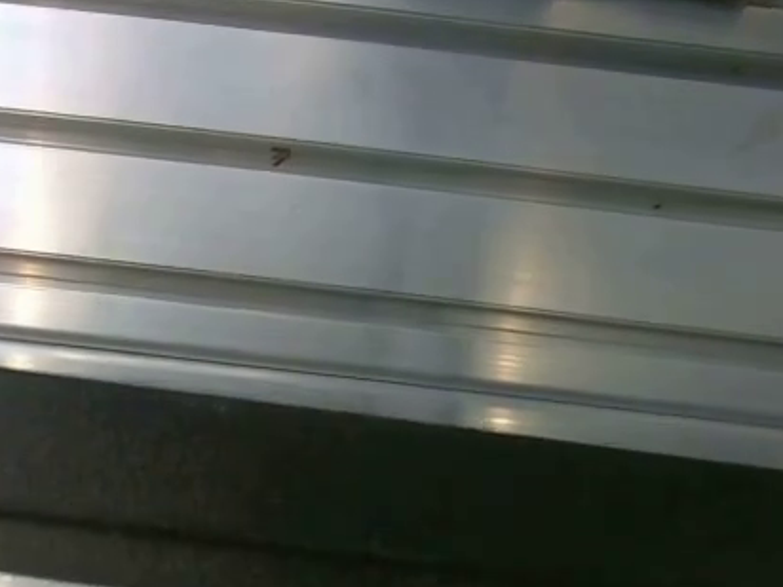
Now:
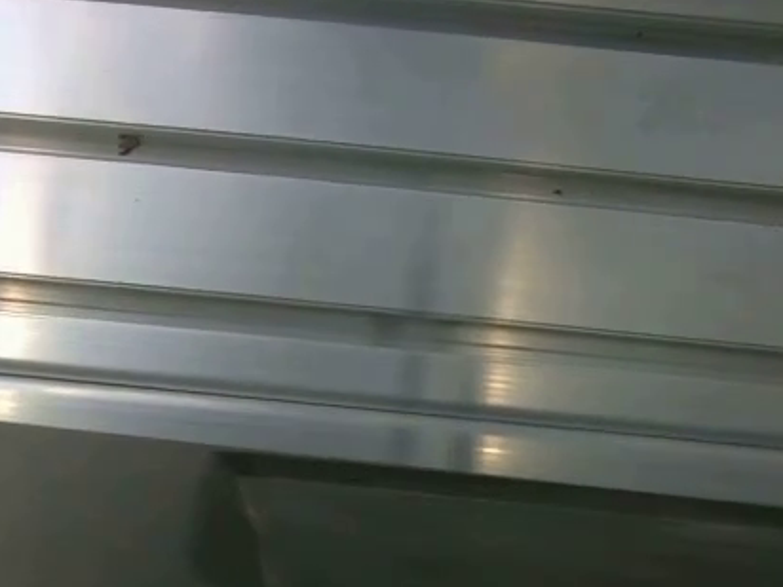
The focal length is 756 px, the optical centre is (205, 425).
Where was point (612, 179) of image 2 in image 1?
[708, 196]
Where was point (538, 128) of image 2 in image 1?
[646, 150]
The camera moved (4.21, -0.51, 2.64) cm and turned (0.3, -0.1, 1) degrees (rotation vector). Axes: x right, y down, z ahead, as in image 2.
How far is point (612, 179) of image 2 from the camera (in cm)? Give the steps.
Same point in image 1: (708, 196)
Lens distortion: too large to triangulate
Depth ≈ 19.2 cm
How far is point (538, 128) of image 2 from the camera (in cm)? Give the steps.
Same point in image 1: (646, 150)
Lens distortion: small
Without the rotation = (646, 150) rotated by (-0.3, 0.1, -1) degrees = (642, 147)
Parallax in x = 642 - 538 = 104 px
Pixels from centre = 642 - 205 = 437 px
Depth = (focal length × move right - pixels from centre × move ahead) / parallax = (756 × 4.21 - 437 × 2.64) / 104 = (3182.76 - 1153.68) / 104 = 2029.08 / 104 = 19.5 cm
